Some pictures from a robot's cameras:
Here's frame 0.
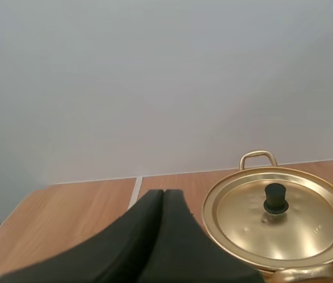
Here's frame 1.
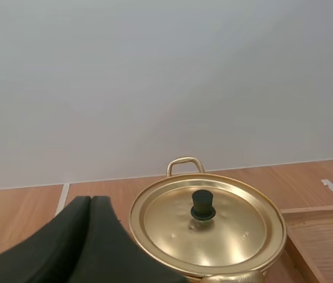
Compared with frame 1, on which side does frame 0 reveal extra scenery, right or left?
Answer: left
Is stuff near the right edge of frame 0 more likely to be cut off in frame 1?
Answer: no
